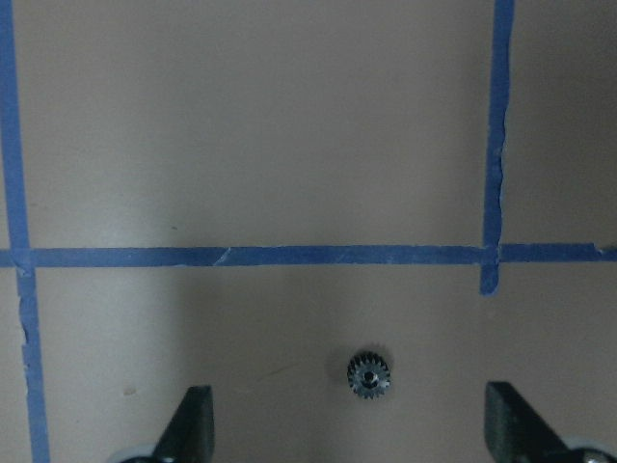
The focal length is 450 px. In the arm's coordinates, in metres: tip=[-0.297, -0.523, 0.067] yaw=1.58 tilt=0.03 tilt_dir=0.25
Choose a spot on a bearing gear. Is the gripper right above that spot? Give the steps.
Bearing gear: pixel (367, 370)
Where the gripper would land: (333, 321)
Offset right in the image ~ 0.017 m
Offset up in the image ~ -0.024 m
Image right, in the arm's axes = (cos(yaw), sin(yaw)) = (cos(1.58), sin(1.58)) = (-0.009, 1.000)
Image up, in the arm's axes = (-sin(yaw), cos(yaw)) = (-1.000, -0.009)
Move = offset right * image right + offset up * image up = 0.017 * (-0.009, 1.000) + (-0.024) * (-1.000, -0.009) = (0.024, 0.017) m
Goal = tip + move = (-0.297, -0.523) + (0.024, 0.017) = (-0.273, -0.506) m
Distance to move = sqrt(0.024**2 + 0.017**2) = 0.029 m
Lined up (within 0.02 m)? 0.029 >= 0.02, so no
